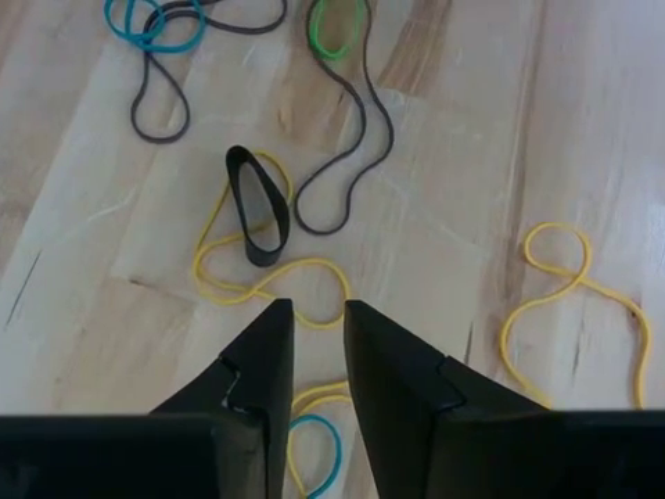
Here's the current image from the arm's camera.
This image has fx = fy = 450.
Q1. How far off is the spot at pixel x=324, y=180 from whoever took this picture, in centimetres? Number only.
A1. 23.2

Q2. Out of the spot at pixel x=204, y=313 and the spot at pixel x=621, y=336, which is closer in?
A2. spot at pixel x=204, y=313

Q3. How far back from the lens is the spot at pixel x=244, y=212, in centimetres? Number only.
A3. 21.0

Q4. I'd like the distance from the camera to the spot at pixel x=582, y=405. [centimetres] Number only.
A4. 23.1

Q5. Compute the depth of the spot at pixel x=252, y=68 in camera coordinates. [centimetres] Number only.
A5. 23.8

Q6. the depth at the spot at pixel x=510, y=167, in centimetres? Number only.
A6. 25.4

